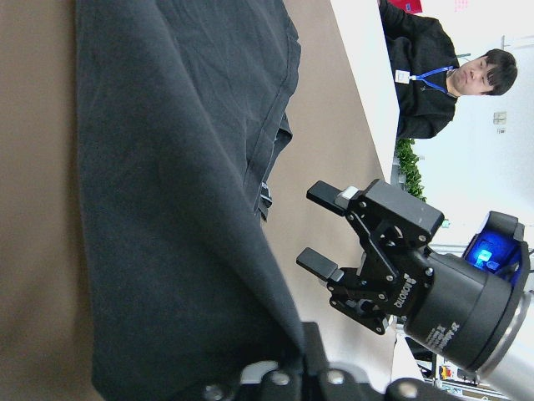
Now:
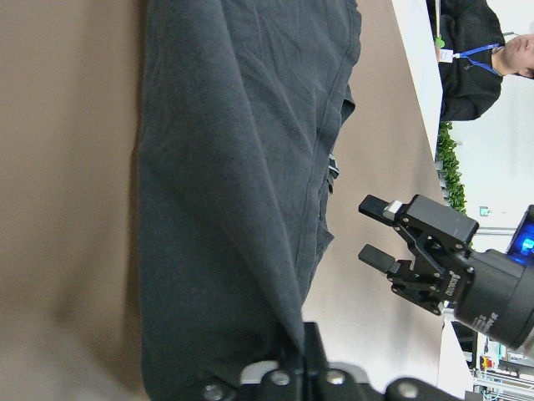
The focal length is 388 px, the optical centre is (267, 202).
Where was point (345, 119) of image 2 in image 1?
[281, 149]
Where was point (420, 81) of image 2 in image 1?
[374, 103]
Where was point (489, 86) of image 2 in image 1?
[444, 107]
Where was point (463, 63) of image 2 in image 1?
[419, 84]
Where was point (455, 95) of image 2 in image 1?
[412, 114]
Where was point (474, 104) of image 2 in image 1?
[430, 123]
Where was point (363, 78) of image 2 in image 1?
[304, 106]
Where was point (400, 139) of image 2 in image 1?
[347, 163]
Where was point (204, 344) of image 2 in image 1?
out of view
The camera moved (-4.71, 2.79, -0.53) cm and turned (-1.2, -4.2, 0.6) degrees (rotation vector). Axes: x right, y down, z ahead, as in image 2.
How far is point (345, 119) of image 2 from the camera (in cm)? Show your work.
In image 1: (281, 149)
Lens distortion: small
With the camera's turn undone = (281, 149) rotated by (1.2, 4.2, -0.6) degrees = (309, 140)
Parallax in x = 309 - 345 = -36 px
Pixels from centre = 309 - 267 = 42 px
Depth = (focal length × move right - pixels from centre × move ahead) / parallax = (388 × (-4.71) - 42 × (-0.53)) / (-36) = (-1827.48 - (-22.26)) / (-36) = -1805.22 / (-36) = 50.1 cm
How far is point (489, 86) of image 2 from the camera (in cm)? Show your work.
In image 1: (444, 107)
Lens distortion: small
With the camera's turn undone = (444, 107) rotated by (1.2, 4.2, -0.6) degrees = (480, 93)
Parallax in x = 480 - 489 = -9 px, too small to triangulate
Depth ≈ 163.6 cm
